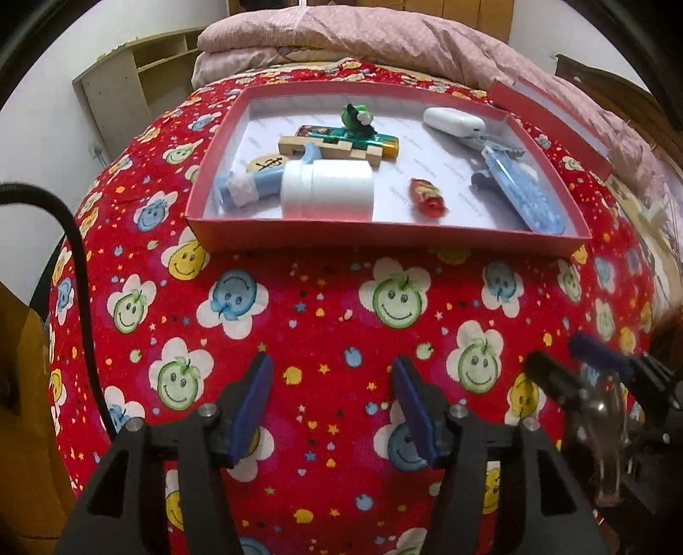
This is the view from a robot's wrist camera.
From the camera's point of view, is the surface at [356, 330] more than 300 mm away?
No
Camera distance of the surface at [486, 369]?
119 mm
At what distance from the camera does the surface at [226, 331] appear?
127 mm
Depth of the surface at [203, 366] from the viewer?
119 mm
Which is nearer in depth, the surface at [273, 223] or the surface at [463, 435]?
The surface at [463, 435]
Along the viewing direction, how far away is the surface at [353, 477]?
99 mm
